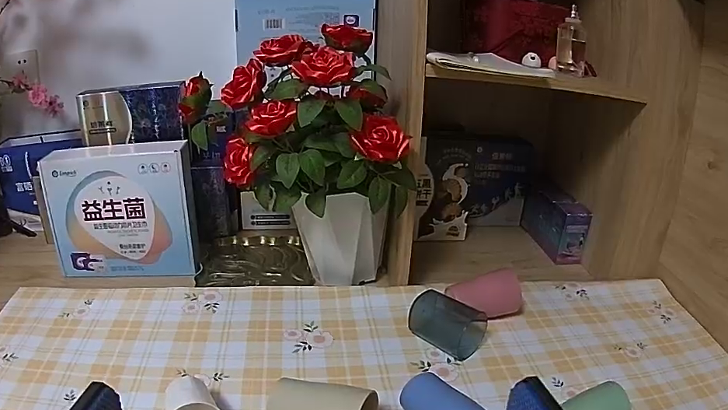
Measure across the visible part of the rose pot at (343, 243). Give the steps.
True span: about 13.5 cm
Edges: (301, 239), (384, 239)
Span in pixels = 384 - 301 = 83 px
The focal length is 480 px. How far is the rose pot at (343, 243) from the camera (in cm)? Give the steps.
Depth = focal length * true span / span in pixels = 480 * 13.5 / 83 = 78.1 cm
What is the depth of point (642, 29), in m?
0.61
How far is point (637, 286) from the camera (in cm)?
76.7
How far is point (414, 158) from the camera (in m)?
0.68
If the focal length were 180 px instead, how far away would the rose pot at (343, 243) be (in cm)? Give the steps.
Depth = focal length * true span / span in pixels = 180 * 13.5 / 83 = 29.3 cm
